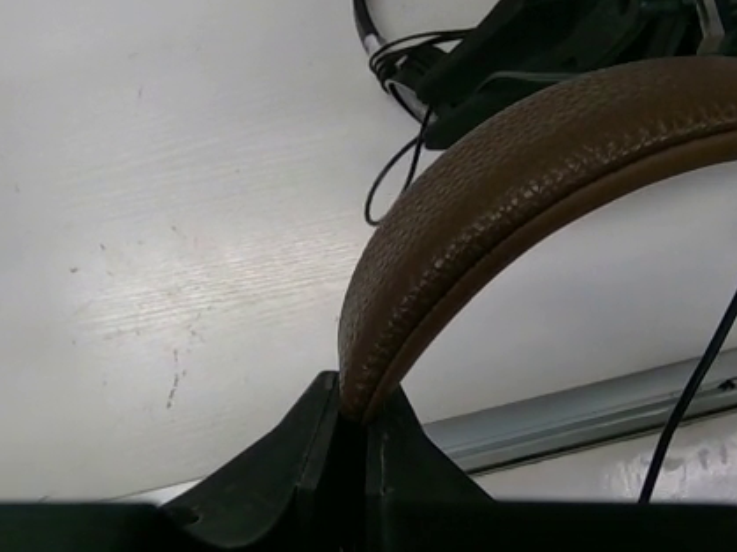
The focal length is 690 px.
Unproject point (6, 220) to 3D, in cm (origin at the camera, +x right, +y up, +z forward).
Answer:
(-25.0, 3.8, 48.4)

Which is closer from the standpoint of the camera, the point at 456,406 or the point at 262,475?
the point at 262,475

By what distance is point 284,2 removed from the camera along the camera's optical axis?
19.22 inches

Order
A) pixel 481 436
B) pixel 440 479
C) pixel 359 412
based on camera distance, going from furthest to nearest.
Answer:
pixel 481 436 → pixel 359 412 → pixel 440 479

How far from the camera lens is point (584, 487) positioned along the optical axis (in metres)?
0.466

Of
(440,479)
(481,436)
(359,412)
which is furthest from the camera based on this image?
(481,436)

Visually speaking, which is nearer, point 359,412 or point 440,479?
point 440,479

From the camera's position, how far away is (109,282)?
0.481 m

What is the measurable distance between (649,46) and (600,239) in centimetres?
27.1

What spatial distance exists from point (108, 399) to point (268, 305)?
0.424 ft

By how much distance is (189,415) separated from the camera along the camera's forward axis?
1.566ft

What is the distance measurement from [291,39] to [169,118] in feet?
0.328

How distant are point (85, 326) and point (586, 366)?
0.349m

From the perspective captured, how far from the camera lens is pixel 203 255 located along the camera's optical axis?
0.481m

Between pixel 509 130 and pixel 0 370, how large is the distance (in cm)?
47.2

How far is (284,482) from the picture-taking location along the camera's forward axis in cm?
8.6

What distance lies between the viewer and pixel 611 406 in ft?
1.555

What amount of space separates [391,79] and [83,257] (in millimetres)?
242

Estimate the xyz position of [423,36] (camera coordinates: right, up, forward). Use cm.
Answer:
(3.4, 15.0, 43.9)

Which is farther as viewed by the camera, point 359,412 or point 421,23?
point 421,23

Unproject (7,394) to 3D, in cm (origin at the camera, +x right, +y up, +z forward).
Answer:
(-25.0, -8.2, 47.9)

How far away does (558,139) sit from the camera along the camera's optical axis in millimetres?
100

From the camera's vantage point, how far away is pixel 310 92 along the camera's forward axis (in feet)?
1.592
